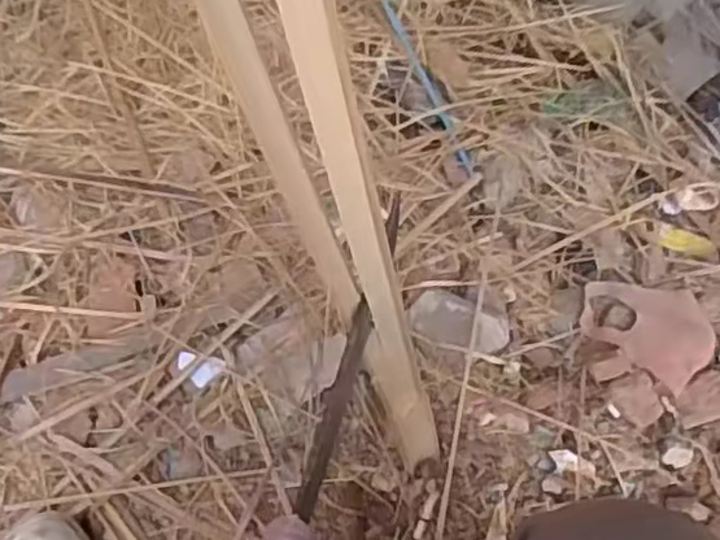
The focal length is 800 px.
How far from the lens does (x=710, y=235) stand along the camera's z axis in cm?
91.2

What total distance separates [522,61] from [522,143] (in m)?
0.111

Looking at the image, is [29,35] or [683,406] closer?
[683,406]

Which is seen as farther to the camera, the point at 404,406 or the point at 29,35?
the point at 29,35

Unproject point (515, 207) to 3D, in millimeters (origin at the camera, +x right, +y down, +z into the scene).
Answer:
(172, -65, 912)

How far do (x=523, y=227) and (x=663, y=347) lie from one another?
7.63 inches

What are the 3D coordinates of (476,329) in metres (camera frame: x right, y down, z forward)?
(0.120, 0.064, 0.828)

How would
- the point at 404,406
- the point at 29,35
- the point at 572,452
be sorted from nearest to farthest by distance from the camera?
1. the point at 404,406
2. the point at 572,452
3. the point at 29,35

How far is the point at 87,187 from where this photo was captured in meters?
0.873

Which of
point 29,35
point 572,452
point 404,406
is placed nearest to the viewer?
point 404,406

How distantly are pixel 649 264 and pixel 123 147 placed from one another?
1.920 ft

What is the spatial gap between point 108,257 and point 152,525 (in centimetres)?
28.6

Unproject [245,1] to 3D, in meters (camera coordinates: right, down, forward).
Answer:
(-0.129, -0.295, 0.939)

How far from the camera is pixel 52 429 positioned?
77.3 cm

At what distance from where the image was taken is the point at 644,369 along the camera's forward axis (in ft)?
2.734

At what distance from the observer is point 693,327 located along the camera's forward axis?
32.97 inches

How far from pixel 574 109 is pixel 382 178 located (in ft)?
0.784

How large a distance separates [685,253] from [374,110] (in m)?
0.378

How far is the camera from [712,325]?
2.801 feet

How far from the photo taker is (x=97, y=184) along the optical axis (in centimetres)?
87.6

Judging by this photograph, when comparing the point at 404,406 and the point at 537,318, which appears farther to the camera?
the point at 537,318

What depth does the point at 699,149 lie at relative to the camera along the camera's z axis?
91.8 centimetres

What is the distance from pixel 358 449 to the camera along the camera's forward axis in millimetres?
823
